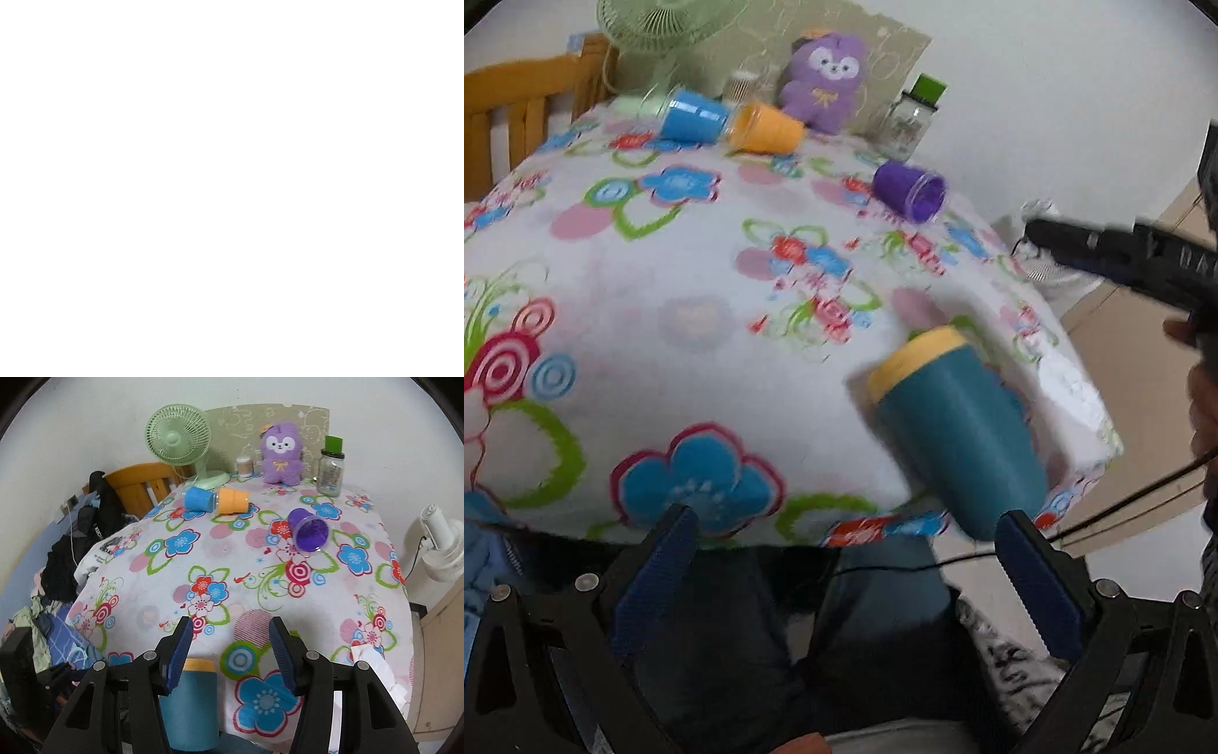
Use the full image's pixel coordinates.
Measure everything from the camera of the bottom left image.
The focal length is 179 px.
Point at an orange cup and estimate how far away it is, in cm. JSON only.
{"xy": [233, 501], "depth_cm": 38.8}
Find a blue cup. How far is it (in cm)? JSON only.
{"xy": [198, 499], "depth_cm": 42.3}
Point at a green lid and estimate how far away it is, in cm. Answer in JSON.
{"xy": [333, 444], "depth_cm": 32.3}
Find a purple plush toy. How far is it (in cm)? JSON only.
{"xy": [280, 455], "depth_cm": 44.3}
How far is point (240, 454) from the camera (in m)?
0.565
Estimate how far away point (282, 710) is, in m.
0.163
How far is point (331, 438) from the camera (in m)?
0.314
